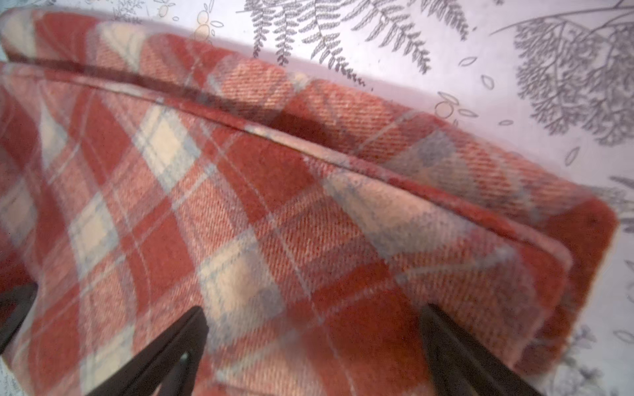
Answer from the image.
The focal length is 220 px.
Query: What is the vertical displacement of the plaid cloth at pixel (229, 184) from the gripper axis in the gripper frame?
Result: 3.7 cm up
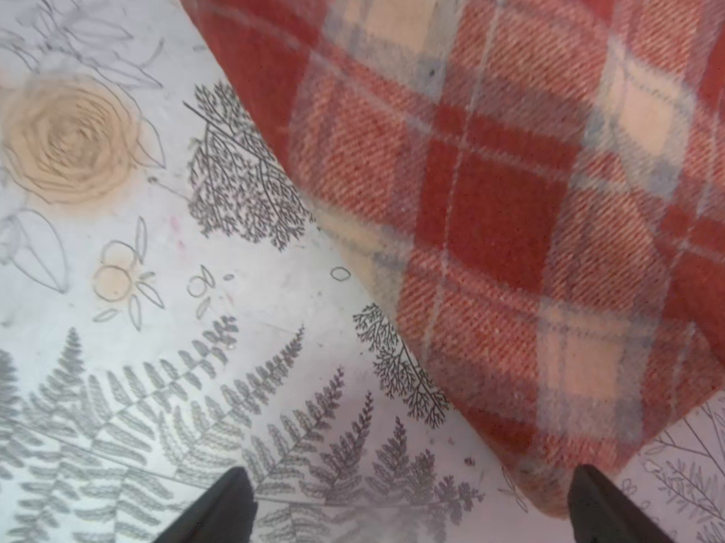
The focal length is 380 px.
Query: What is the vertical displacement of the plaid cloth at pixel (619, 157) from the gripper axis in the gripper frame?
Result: 6.4 cm up
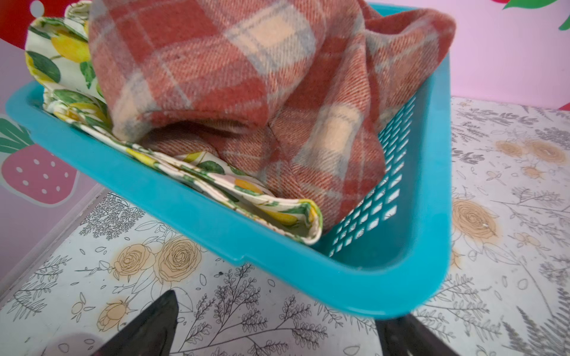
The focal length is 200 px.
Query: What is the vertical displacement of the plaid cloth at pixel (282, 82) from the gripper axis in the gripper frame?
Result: 8.7 cm up
